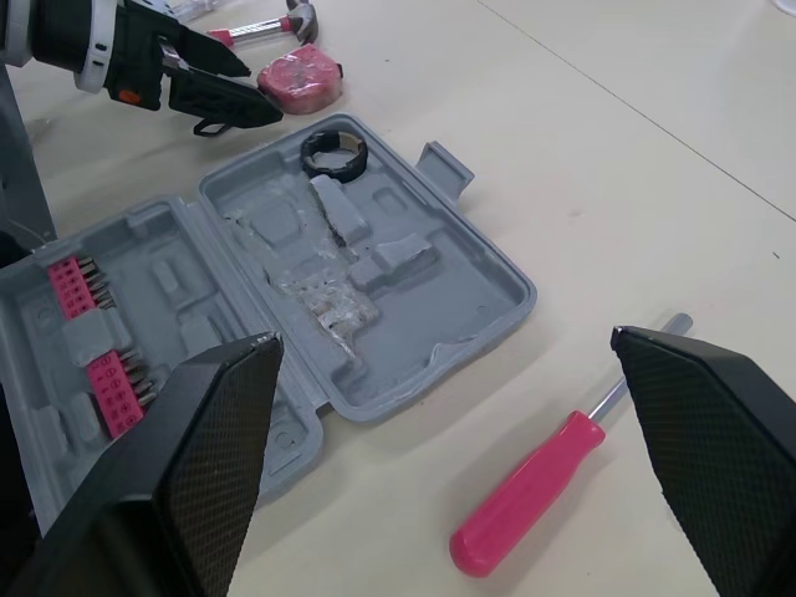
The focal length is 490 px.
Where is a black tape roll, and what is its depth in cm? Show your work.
Pixel: (325, 142)
Edges: (301, 156), (367, 156)
Apparent span = 367 - 301 = 66 px
Actual span ≈ 4.3 cm
Depth = focal length · actual span / apparent span = 490 · 4.3 / 66 = 31.9 cm
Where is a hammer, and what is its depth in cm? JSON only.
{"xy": [300, 21], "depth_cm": 41.9}
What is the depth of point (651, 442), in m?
0.088
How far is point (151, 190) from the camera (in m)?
0.334
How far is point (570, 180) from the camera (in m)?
0.322
